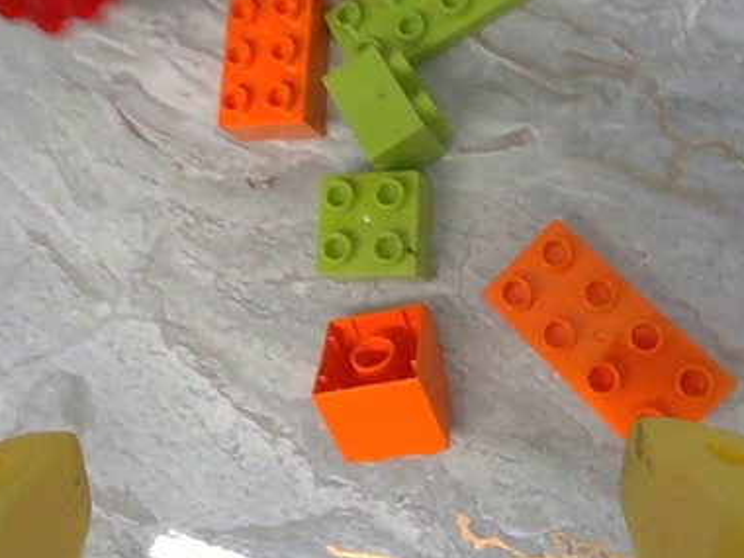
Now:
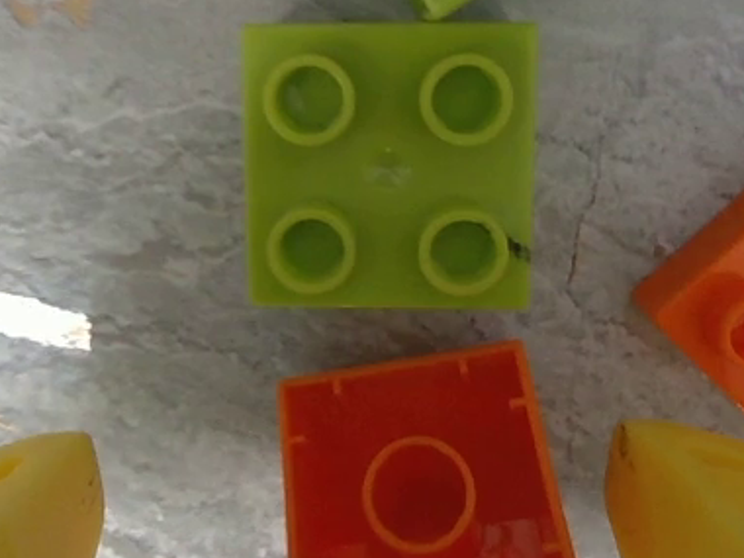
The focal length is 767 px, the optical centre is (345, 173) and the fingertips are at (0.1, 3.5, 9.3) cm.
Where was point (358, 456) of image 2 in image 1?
[352, 345]
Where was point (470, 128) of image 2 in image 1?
[389, 203]
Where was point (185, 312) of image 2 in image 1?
[299, 305]
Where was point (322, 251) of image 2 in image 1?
[339, 248]
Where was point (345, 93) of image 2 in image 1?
[349, 192]
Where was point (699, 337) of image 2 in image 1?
[499, 302]
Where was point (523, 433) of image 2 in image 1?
[417, 332]
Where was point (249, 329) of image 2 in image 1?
[324, 312]
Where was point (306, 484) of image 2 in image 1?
[330, 356]
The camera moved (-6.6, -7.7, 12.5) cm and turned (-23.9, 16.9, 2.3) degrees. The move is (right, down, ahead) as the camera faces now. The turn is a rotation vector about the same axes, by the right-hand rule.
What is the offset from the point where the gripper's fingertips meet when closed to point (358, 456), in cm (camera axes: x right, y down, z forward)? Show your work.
Same point in image 1: (352, 345)
Lens distortion: small
Without the rotation = (352, 345) rotated by (23.9, -16.9, -2.3) degrees = (117, 23)
Parallax in y = 23 − 456 = -433 px
Pixels from centre = 23 − 173 = -150 px
Depth = (focal length × move down − pixels from centre × move ahead) ÷ parallax = (767 × (-7.7) − (-150) × 12.5) ÷ (-433) = (-5905.9 − (-1875)) ÷ (-433) = -4030.9 ÷ (-433) = 9.3 cm
Right of the camera = (x − centre x) × depth ÷ focal length = (358 − 345) × 9.3 ÷ 767 = 0.2 cm
Down from the camera = (y − centre y) × depth ÷ focal length = (456 − 173) × 9.3 ÷ 767 = 3.4 cm
Offset = (right, down, depth) − fingertips = (0.2, 3.4, 9.3) − (0.1, 3.5, 9.3) = (0.1, -0.1, 0.0) cm
Is that point where the fingertips would close? yes
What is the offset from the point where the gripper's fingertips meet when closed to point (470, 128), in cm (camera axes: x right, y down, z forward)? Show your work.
Same point in image 1: (389, 203)
Lens distortion: small
Without the rotation = (389, 203) rotated by (23.9, -16.9, -2.3) degrees = (144, -135)
Parallax in x = 144 − 470 = -326 px
Pixels from centre = 144 − 345 = -201 px
Depth = (focal length × move right − pixels from centre × move ahead) ÷ parallax = (767 × (-6.6) − (-201) × 12.5) ÷ (-326) = (-5062.2 − (-2512.5)) ÷ (-326) = -2549.7 ÷ (-326) = 7.8 cm
Right of the camera = (x − centre x) × depth ÷ focal length = (470 − 345) × 7.8 ÷ 767 = 1.3 cm
Down from the camera = (y − centre y) × depth ÷ focal length = (128 − 173) × 7.8 ÷ 767 = -0.5 cm
Offset = (right, down, depth) − fingertips = (1.3, -0.5, 7.8) − (0.1, 3.5, 9.3) = (1.2, -4.0, -1.5) cm
Is that point where the fingertips would close? no
